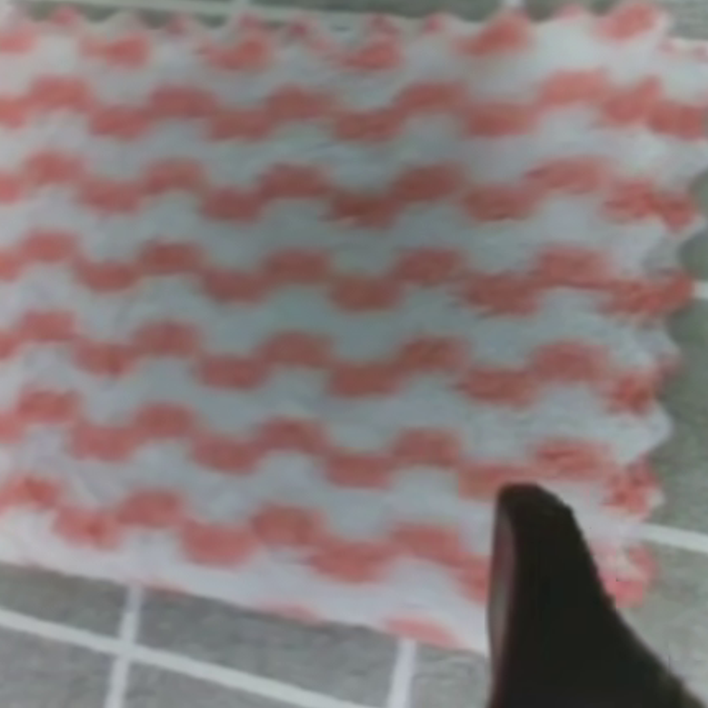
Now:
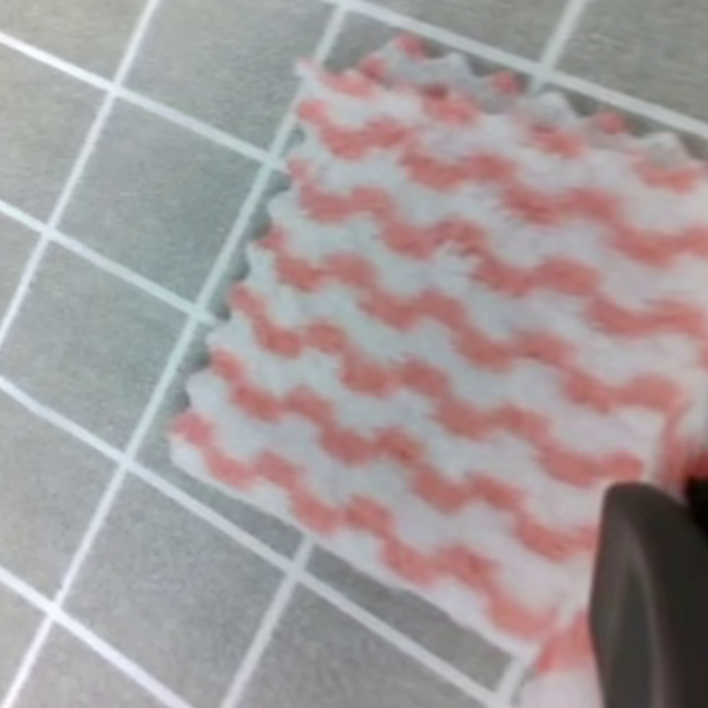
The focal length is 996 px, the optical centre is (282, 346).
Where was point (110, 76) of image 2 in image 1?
out of view
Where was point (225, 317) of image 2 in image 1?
out of view
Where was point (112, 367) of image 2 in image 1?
out of view
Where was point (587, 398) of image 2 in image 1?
out of view
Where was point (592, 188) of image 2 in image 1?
out of view
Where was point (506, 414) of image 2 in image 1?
out of view
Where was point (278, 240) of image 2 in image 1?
out of view
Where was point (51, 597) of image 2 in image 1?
out of view
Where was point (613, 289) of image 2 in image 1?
out of view
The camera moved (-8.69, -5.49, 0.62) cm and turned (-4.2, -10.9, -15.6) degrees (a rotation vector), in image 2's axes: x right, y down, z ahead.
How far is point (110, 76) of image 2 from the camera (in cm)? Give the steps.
Match in image 1: out of view, so can't triangulate
Estimated depth ≈ 24.6 cm
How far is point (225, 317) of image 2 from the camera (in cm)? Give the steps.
Match in image 1: out of view, so can't triangulate
Estimated depth ≈ 22.6 cm
